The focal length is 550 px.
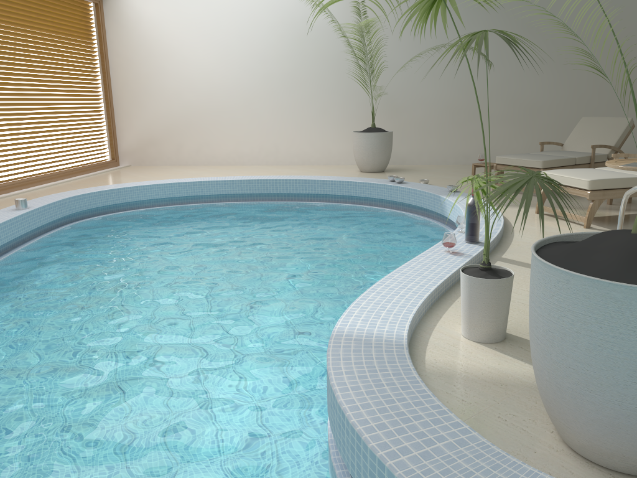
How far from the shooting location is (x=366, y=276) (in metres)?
4.49

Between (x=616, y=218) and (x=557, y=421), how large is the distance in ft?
13.6

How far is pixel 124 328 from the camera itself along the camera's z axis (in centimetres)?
352

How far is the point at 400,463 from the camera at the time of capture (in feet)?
5.37

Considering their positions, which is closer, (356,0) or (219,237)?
(219,237)

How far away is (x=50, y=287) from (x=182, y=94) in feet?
21.3

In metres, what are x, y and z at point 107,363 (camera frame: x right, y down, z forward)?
(-1.17, 0.69, 3.05)

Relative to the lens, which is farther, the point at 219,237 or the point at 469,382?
the point at 219,237

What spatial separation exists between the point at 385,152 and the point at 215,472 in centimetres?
717

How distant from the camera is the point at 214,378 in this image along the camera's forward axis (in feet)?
9.38

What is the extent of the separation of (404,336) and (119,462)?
1309 millimetres

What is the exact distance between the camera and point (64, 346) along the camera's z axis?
3268 millimetres

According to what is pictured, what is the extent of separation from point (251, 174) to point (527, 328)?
670 centimetres

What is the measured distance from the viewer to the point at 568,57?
915cm

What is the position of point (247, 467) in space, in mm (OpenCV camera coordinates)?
(-277, 893, 2160)

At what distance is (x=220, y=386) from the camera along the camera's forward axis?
2776 mm

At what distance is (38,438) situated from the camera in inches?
93.4

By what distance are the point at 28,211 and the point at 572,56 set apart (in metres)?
8.44

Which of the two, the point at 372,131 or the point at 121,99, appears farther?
the point at 121,99

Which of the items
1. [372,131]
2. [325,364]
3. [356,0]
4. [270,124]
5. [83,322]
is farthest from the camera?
[270,124]

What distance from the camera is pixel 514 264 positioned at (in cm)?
385

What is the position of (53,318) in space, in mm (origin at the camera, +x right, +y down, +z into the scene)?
(-1786, 534, 3714)

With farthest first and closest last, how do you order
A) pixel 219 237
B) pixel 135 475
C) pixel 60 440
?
1. pixel 219 237
2. pixel 60 440
3. pixel 135 475
